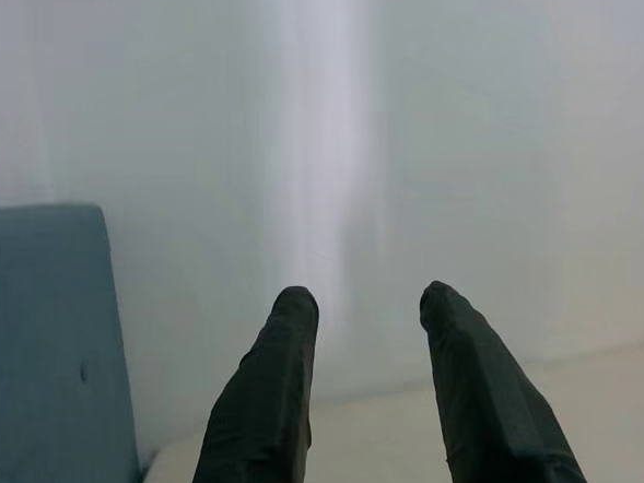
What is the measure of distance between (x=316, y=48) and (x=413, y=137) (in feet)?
0.841

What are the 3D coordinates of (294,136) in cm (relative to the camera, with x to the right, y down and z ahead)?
(-5.2, -20.0, 83.8)

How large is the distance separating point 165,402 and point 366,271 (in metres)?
0.452

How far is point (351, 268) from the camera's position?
2.935 feet

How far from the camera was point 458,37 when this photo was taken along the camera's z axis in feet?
2.870

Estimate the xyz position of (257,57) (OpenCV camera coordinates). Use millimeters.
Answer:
(-118, -337, 806)

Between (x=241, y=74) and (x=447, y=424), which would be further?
(x=241, y=74)

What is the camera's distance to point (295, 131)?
0.837m

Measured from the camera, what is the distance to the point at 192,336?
0.830m

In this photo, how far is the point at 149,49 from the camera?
78.5cm

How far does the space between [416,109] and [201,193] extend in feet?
1.478

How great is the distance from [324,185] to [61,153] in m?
0.468

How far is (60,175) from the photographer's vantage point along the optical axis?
780mm

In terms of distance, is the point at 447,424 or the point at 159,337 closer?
the point at 447,424

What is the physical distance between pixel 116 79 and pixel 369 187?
50.0 centimetres

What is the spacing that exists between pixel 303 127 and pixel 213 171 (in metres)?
0.186

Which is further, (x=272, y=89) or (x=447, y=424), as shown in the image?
(x=272, y=89)

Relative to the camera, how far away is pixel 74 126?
0.784m

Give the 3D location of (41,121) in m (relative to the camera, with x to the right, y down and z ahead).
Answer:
(-0.487, -0.208, 0.776)

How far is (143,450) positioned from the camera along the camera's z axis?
2.690 ft

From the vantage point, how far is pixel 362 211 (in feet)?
2.910
